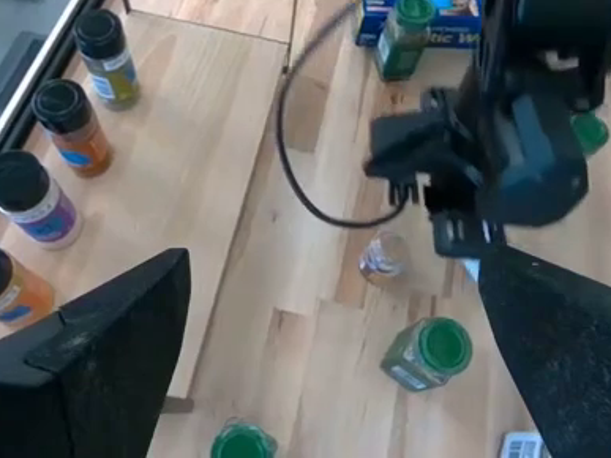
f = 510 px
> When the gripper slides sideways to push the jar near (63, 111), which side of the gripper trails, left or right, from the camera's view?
right
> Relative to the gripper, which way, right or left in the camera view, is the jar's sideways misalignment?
left
